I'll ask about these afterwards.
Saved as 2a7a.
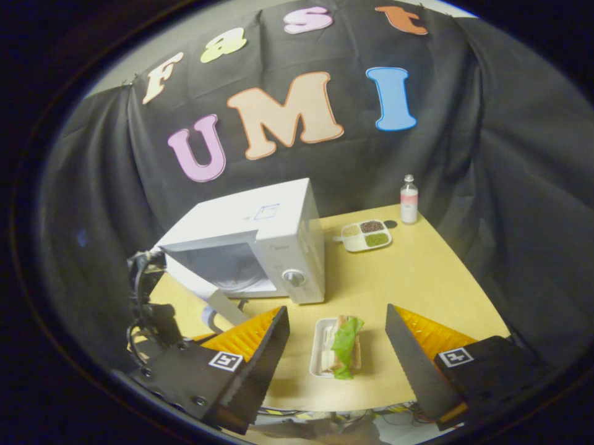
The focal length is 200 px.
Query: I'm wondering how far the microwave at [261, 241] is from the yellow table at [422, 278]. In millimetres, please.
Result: 402 millimeters
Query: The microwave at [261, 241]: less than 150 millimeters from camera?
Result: no
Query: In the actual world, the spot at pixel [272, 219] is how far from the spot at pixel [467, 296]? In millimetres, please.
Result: 491 millimeters
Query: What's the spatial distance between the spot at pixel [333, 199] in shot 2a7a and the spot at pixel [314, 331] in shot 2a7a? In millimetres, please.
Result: 566 millimeters
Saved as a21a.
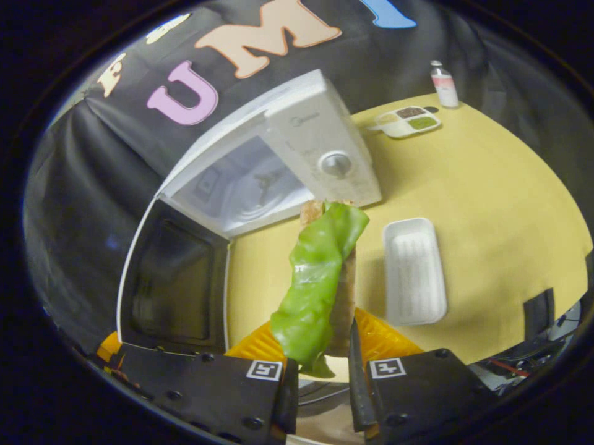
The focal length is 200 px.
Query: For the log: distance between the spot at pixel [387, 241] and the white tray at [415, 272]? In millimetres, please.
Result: 66 millimeters
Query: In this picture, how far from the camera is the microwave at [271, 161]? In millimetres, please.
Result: 543 millimeters
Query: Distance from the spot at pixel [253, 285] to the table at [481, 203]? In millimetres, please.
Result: 481 millimeters
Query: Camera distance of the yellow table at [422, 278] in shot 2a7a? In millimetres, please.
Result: 412 millimeters
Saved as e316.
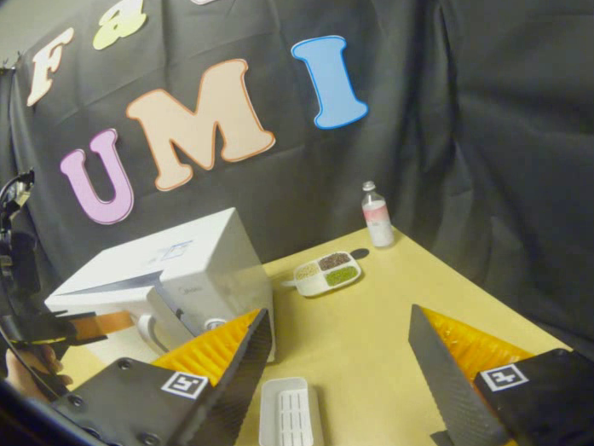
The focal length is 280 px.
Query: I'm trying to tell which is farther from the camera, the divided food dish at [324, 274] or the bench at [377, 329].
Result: the divided food dish
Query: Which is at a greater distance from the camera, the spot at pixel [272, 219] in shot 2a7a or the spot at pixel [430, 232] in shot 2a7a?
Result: the spot at pixel [430, 232] in shot 2a7a
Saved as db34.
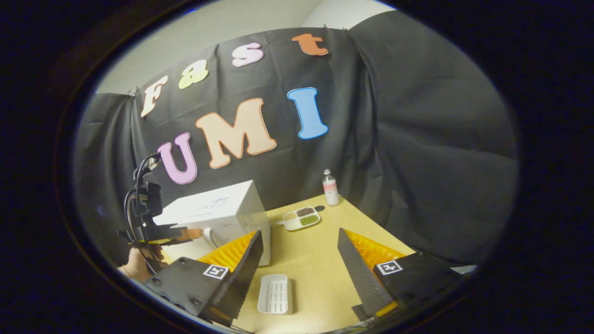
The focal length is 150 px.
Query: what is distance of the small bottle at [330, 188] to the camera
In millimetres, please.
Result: 648 millimeters
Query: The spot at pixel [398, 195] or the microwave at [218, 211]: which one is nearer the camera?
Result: the microwave at [218, 211]
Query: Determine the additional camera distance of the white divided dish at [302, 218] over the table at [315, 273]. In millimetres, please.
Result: 309 millimeters
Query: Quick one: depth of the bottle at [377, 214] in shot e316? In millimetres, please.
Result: 645 millimeters
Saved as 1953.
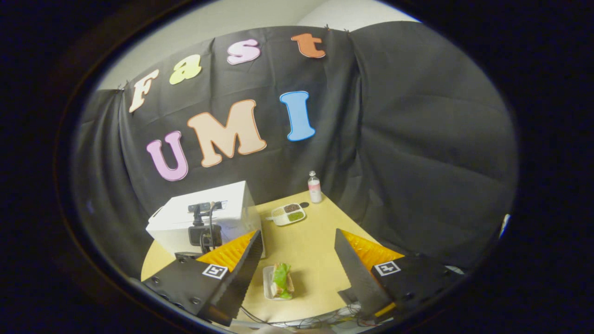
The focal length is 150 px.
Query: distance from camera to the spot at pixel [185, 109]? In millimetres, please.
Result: 558 millimeters
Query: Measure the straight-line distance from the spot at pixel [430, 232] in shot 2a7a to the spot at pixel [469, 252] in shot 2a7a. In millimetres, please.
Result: 511 millimeters
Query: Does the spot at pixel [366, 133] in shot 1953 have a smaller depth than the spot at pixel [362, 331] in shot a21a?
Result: no
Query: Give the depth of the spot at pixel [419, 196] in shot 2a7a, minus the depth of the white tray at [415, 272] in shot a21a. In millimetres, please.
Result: 485 millimeters
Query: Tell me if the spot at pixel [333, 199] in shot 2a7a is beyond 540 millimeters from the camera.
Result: yes
